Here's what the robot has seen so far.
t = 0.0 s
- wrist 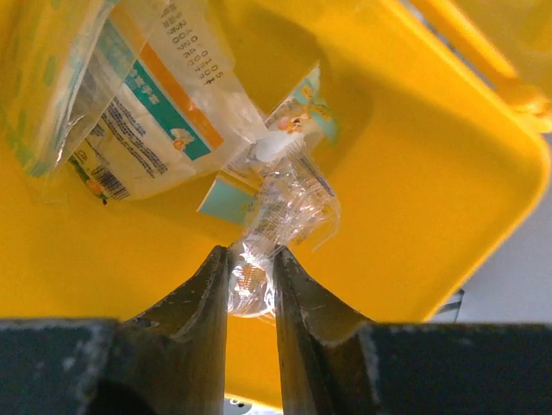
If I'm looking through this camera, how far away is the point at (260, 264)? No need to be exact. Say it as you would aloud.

Fourteen centimetres

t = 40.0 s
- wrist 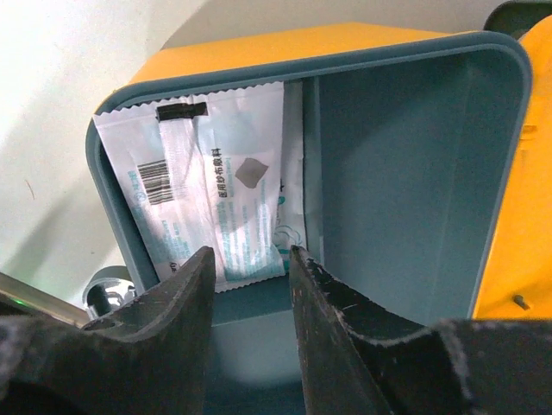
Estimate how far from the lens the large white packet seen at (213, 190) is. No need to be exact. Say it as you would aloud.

Fourteen centimetres

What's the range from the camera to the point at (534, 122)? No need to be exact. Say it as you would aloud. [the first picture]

Thirteen centimetres

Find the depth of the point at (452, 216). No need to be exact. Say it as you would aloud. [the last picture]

Nineteen centimetres

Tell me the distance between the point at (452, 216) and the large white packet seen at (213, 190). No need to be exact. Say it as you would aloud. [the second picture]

Twelve centimetres

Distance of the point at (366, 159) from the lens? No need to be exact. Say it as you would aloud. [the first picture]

Twenty-five centimetres

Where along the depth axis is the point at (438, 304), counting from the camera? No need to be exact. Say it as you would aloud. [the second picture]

Twenty-one centimetres

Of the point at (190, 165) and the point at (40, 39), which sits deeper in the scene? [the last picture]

The point at (40, 39)

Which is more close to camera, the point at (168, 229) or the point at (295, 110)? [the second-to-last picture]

The point at (295, 110)

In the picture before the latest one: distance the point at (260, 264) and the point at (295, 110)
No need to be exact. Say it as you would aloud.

Nine centimetres

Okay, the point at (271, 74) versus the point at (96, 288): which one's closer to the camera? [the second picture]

The point at (271, 74)

